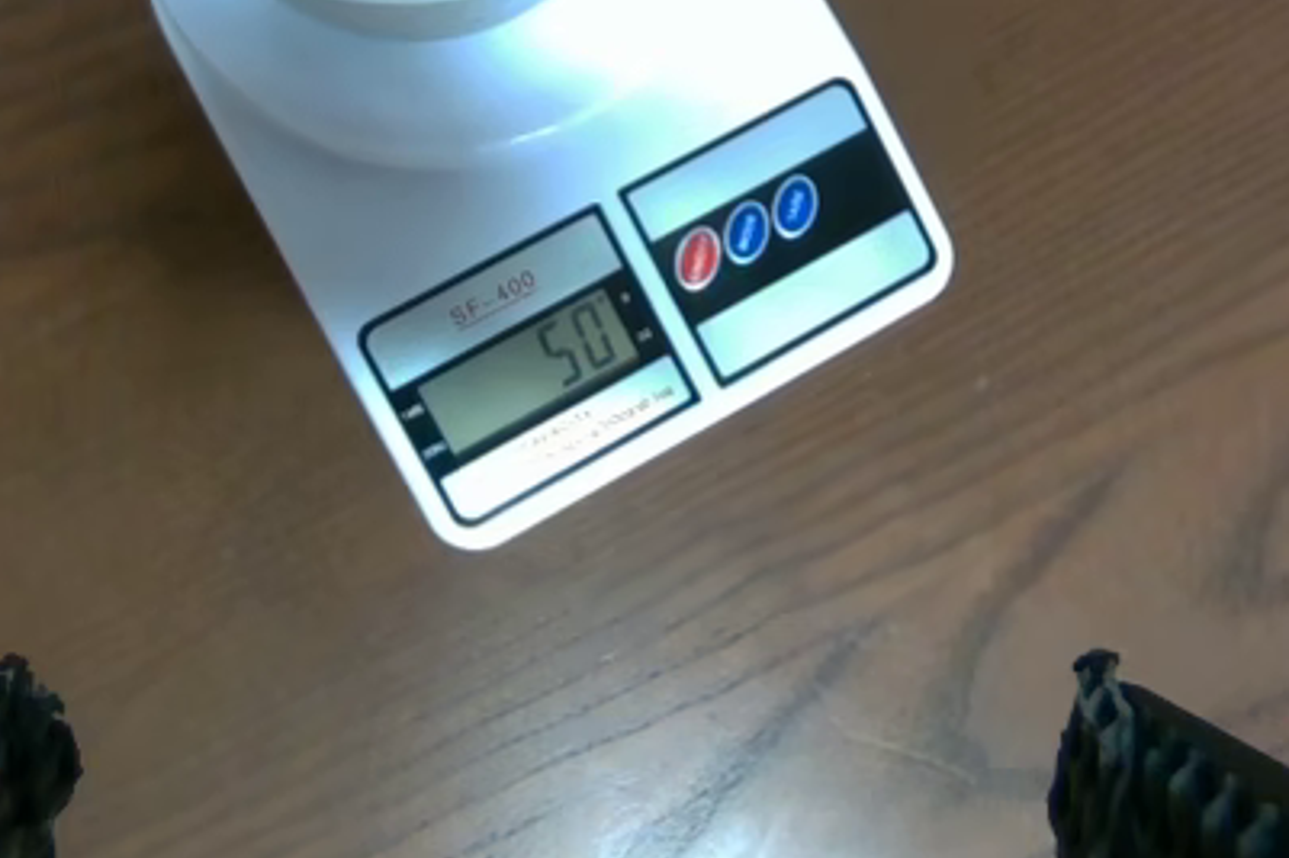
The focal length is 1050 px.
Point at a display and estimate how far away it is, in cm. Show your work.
Pixel: (544, 367)
Opposite edges: (438, 421), (622, 322)
Apparent size = sqrt((622 - 438)^2 + (421 - 322)^2) = 209 px
Physical size ≈ 5.1 cm
Distance = focal length * physical size / apparent size = 1050 * 5.1 / 209 = 25.6 cm
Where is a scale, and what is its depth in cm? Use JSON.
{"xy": [573, 165], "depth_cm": 25.8}
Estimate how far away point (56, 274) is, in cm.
26.6
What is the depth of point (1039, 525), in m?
0.280
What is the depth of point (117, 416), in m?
0.264
